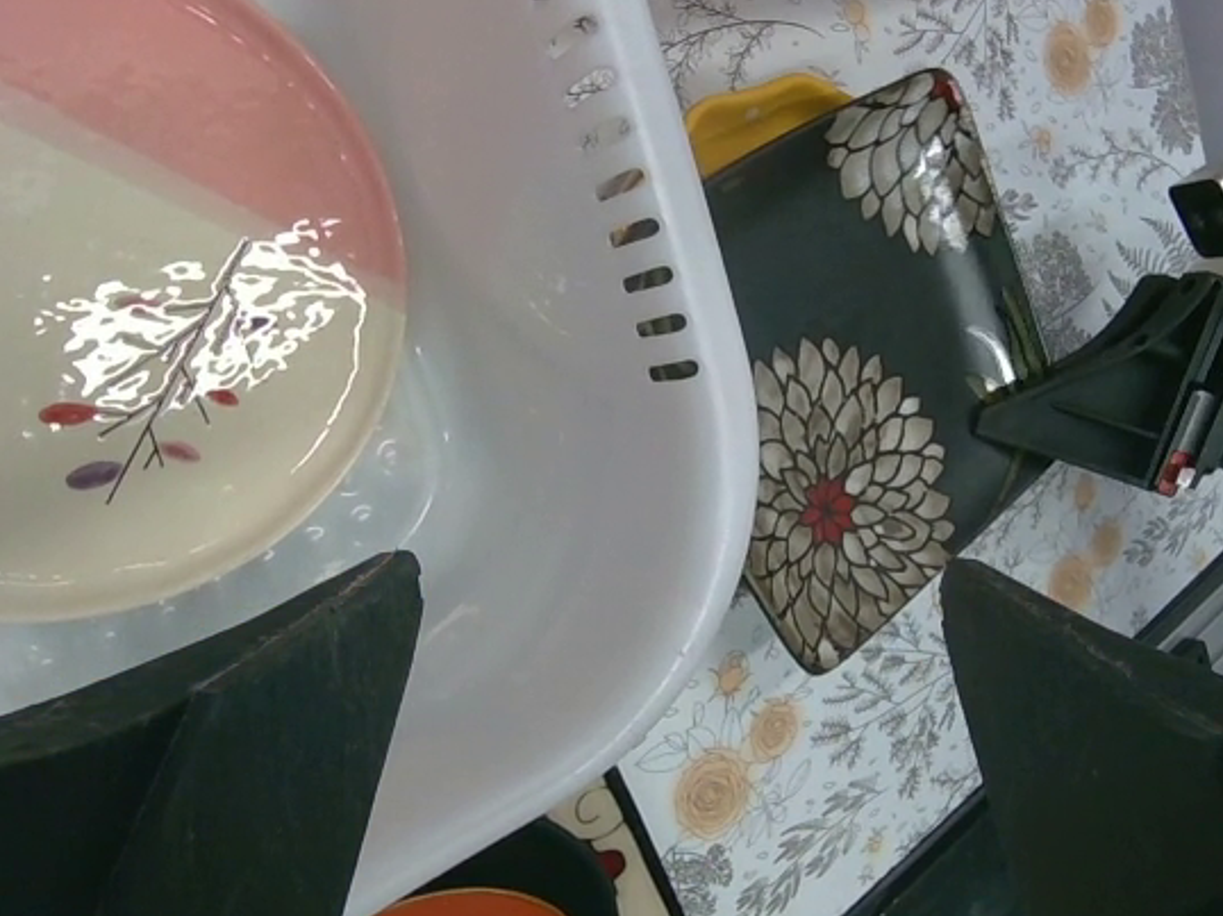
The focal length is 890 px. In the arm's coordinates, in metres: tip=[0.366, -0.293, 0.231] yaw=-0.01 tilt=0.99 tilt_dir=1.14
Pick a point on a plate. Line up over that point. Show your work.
Plate: at (192, 287)
Spot straight below the gripper: (389, 512)
Gap right in the image ≈ -0.063 m
Gap up in the image ≈ 0.073 m
Image right, in the arm's axes = (cos(yaw), sin(yaw)) = (cos(-0.01), sin(-0.01)) = (1.000, -0.010)
Image up, in the arm's axes = (-sin(yaw), cos(yaw)) = (0.010, 1.000)
Move = gap right * image right + gap up * image up = -0.063 * (1.000, -0.010) + 0.073 * (0.010, 1.000) = (-0.062, 0.074) m
New position = tip + move = (0.366, -0.293) + (-0.062, 0.074) = (0.304, -0.219) m
Distance to move = sqrt((-0.062)^2 + 0.074^2) = 0.097 m
Lined up already (within 0.02 m)? 0.097 >= 0.02, so no
